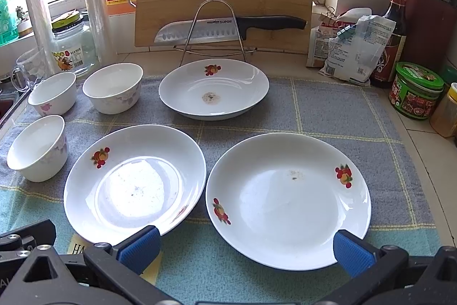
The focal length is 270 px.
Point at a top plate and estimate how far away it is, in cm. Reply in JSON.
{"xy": [211, 88], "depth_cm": 45.3}
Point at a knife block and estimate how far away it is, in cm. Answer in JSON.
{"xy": [431, 20], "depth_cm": 37.9}
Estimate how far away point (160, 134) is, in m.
0.342
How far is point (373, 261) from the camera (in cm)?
8.9
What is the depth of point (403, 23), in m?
0.397
